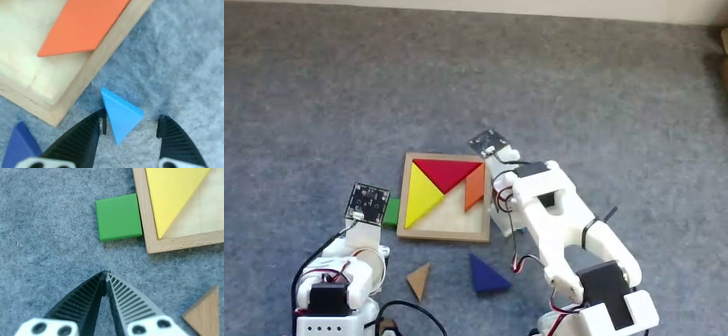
**Distance, the surface at (x=184, y=97) to the light blue triangle at (x=121, y=114)?
(A) 28 mm
(B) 11 mm
(C) 18 mm
(D) 45 mm**
D

**In three-dimensional space, how far apart are the surface at (x=39, y=61) and the surface at (x=39, y=6)?
(A) 57 mm
(B) 32 mm**
B

**If I drew a straight line from the surface at (x=44, y=61) to the surface at (x=63, y=138), how long would it be?
(A) 86 mm
(B) 15 mm
(C) 48 mm
(D) 27 mm**
C

**From this vantage point, how far off is the light blue triangle at (x=121, y=114)?
(A) 153 mm
(B) 227 mm
(C) 103 mm**
C

**camera to the surface at (x=213, y=85) distance pls
(A) 74 mm
(B) 104 mm**
B

